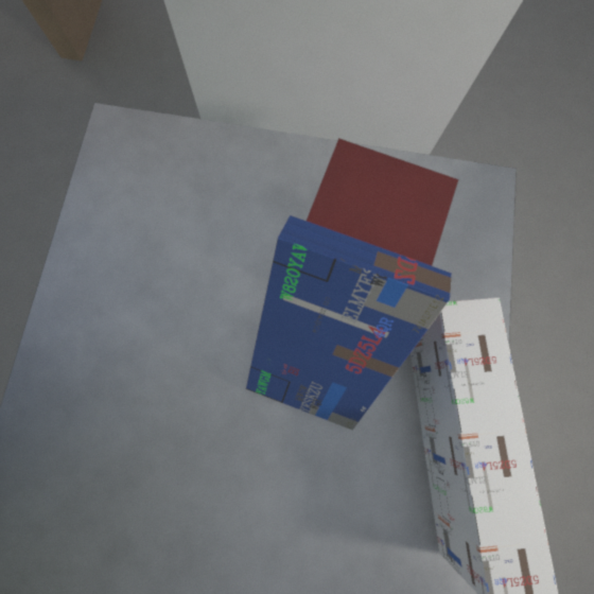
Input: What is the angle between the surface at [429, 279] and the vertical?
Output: approximately 61 degrees
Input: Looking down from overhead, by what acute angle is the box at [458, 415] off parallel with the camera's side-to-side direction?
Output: approximately 85 degrees
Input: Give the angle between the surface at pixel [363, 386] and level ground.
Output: approximately 61 degrees
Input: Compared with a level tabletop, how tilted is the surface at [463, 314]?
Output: approximately 0 degrees
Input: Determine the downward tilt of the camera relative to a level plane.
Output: approximately 77 degrees
